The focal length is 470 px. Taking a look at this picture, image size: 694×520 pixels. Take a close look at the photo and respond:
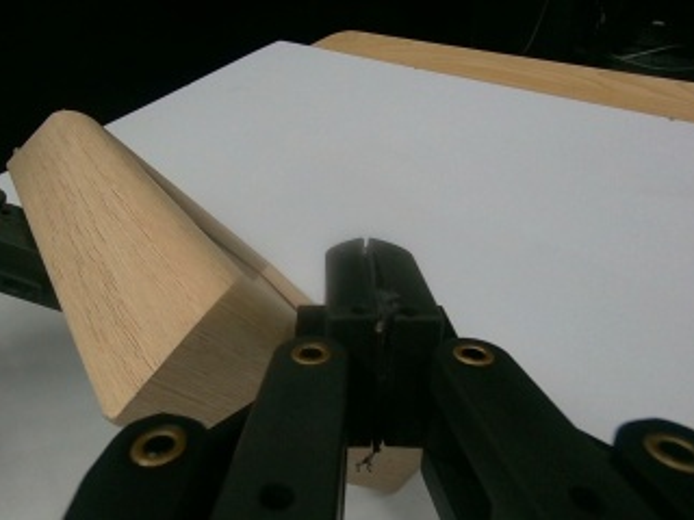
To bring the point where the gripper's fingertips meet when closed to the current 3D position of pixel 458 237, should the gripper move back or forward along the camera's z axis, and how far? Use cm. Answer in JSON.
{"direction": "forward", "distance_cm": 14.0}

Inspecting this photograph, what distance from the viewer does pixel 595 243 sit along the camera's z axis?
0.771 feet

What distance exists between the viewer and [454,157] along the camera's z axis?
309 millimetres

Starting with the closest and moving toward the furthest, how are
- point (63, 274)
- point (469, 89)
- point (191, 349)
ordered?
point (191, 349) → point (63, 274) → point (469, 89)

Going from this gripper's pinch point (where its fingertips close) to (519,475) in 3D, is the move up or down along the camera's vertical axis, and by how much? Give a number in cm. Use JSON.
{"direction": "down", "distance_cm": 1.7}

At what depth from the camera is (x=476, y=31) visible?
1.521m

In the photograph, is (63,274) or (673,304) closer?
(63,274)

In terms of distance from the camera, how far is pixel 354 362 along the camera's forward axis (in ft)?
0.265

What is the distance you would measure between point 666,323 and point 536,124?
171mm

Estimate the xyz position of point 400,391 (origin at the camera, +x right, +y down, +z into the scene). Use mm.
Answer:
(9, 23, 82)

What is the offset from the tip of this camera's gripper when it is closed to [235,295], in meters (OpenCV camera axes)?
(-0.020, -0.001, -0.037)

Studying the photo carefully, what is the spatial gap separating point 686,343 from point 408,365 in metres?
0.164

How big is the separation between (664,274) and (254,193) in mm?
230

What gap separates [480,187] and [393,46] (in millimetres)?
308

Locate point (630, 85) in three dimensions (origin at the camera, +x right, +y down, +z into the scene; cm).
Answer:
(22.0, -13.6, 38.0)

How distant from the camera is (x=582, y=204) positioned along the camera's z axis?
0.257 meters

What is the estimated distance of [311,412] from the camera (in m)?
0.060

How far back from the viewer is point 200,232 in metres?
0.083

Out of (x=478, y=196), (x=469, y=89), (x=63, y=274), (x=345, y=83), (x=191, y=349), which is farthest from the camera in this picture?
(x=345, y=83)

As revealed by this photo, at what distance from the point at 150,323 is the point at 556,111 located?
12.97 inches

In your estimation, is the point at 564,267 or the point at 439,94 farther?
the point at 439,94

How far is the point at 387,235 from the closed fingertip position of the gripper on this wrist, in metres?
0.153

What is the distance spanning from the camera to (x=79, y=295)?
0.088m

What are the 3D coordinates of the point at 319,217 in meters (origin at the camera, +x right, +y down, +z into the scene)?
(-0.017, -0.025, 0.283)

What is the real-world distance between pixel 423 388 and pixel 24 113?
866 millimetres

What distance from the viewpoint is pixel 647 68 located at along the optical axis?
1.598m

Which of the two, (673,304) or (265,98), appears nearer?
(673,304)
